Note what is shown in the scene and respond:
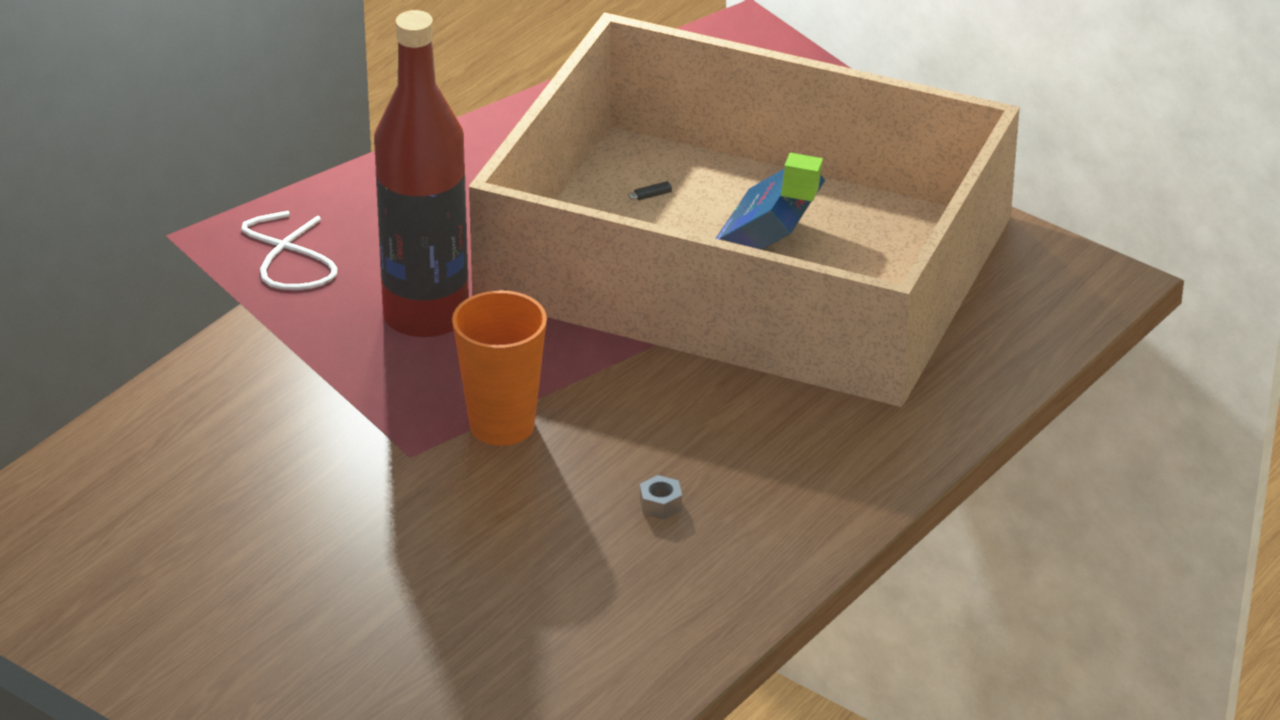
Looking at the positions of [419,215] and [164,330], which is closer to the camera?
[419,215]

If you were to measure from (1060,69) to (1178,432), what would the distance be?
396mm

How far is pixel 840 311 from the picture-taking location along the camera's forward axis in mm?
3069

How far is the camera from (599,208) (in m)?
3.33

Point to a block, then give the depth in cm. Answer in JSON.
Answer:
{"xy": [801, 177], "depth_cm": 320.5}

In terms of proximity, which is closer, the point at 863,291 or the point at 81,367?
the point at 863,291

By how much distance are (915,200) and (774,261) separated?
31.1 centimetres

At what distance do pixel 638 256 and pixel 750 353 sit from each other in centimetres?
12.7

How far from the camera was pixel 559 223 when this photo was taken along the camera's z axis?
313.4 centimetres

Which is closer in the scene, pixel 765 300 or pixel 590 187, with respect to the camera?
pixel 765 300

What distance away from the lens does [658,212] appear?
3321 mm

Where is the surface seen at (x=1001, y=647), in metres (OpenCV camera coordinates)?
(0.388, 0.309, 3.936)

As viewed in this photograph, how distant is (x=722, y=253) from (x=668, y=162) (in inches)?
12.52

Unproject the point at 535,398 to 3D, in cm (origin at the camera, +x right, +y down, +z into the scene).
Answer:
(-8.7, 3.2, 305.0)

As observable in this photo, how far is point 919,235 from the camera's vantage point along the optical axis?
3294 millimetres

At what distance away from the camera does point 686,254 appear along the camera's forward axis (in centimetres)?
309.9

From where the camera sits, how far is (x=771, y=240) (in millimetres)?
3223

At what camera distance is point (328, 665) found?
112.12 inches
